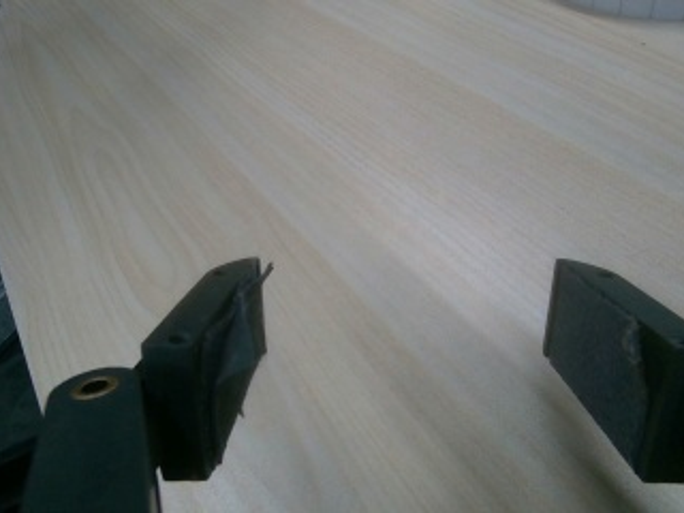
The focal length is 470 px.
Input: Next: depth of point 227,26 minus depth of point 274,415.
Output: It's 10.7 cm deeper.
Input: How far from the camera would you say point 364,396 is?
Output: Estimated at 13.4 cm.
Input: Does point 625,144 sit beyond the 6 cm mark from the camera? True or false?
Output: true
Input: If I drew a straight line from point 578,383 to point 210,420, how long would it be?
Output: About 6.7 cm.
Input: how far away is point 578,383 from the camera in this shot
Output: Around 8.7 cm.
